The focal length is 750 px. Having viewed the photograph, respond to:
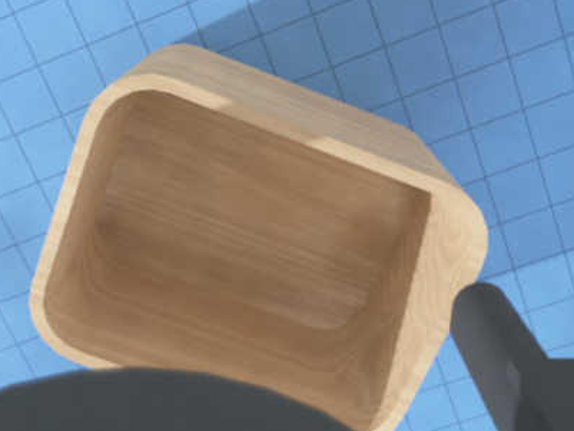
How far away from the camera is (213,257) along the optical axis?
246 mm

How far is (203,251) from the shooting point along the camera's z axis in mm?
245

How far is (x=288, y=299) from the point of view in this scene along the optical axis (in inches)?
9.89

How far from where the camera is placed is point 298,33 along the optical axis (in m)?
0.226

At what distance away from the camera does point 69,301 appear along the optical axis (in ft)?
0.659

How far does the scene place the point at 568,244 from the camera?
0.250 metres
